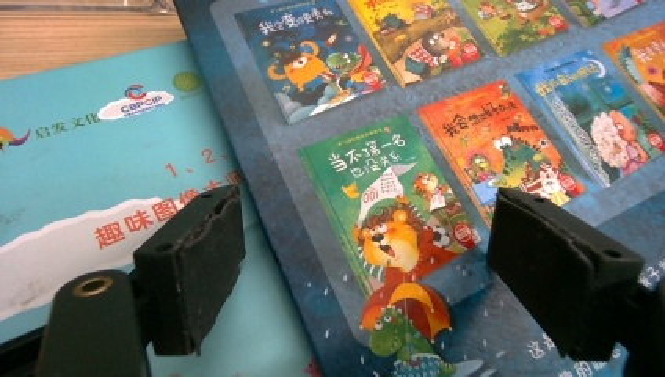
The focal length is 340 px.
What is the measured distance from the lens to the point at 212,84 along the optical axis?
11.9 cm

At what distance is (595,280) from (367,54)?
0.102 metres

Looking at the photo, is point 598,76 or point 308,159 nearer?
point 308,159

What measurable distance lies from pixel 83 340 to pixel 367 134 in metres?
0.087

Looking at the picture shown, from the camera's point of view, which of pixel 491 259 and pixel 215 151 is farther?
pixel 215 151

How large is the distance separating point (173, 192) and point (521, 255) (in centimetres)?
9.9

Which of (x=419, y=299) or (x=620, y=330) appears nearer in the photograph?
(x=620, y=330)

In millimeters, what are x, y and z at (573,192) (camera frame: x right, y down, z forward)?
(82, 1, 116)

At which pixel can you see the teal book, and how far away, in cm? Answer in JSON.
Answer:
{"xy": [94, 157], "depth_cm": 10.6}

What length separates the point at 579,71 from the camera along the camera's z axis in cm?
13.7

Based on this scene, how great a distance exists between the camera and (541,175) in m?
0.118

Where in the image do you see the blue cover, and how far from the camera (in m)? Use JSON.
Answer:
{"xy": [438, 157], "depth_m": 0.115}

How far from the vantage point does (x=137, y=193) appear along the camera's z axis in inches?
4.09

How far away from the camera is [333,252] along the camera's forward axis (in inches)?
3.54

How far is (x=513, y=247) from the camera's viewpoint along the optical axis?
81mm

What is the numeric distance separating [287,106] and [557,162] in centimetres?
9.7

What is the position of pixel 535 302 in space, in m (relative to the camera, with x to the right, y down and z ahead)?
(0.045, 0.025, 0.075)

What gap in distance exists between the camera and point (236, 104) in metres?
0.115

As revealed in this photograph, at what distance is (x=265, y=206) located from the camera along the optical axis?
93mm
